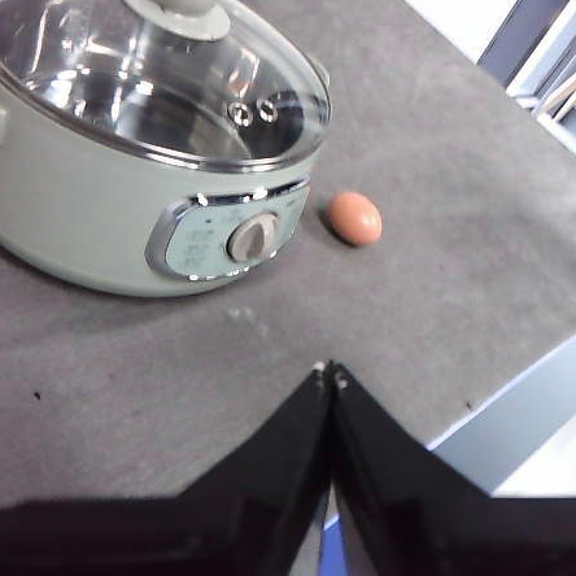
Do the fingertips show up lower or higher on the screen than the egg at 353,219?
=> In the picture, the fingertips appear lower than the egg at 353,219.
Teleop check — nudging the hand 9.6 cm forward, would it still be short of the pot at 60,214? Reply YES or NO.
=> YES
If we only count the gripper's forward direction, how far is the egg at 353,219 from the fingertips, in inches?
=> 16.3 in from the fingertips.
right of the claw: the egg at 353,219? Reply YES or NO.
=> YES
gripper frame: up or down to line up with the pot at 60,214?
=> It's down in the gripper's frame.
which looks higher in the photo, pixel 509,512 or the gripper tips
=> The gripper tips are higher in the photo.
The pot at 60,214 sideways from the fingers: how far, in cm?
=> Looks like 15.5 cm left.
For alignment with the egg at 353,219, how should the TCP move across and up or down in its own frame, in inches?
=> You'd move 0.9 in right and 3.2 in down.
